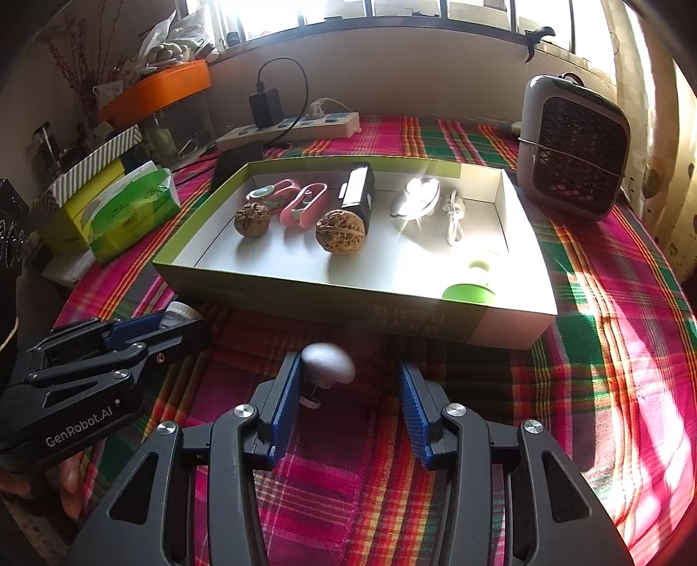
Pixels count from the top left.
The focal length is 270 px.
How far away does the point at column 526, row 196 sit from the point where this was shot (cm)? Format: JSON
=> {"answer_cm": 21.5}
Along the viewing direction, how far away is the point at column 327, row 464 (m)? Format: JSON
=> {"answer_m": 0.101}
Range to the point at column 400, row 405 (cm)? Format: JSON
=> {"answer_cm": 11.5}
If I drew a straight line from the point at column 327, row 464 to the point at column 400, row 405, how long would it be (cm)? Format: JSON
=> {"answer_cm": 4.4}
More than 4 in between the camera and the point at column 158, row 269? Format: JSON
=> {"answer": true}
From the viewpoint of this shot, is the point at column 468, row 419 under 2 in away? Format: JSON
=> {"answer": false}
